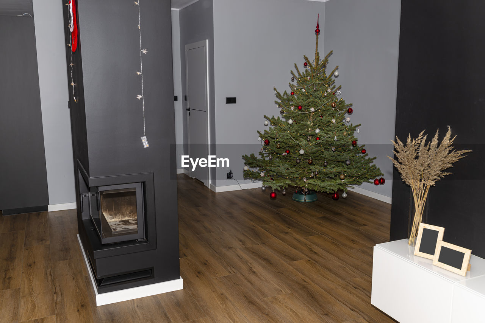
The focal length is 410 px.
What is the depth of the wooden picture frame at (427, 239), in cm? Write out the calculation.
Edges: (432, 225), (425, 258)
Physical size ~ 18.1 cm
Size in the image = sqrt((432 - 425)**2 + (258 - 225)**2) = 34 px
Depth = focal length * physical size / size in the image = 410 * 18.1 / 34 = 218.3 cm
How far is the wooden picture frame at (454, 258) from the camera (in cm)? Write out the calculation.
Edges: (435, 252), (469, 263)
Physical size ~ 18.0 cm
Size in the image = sqrt((469 - 435)**2 + (263 - 252)**2) = 36 px
Depth = focal length * physical size / size in the image = 410 * 18.0 / 36 = 205.0 cm
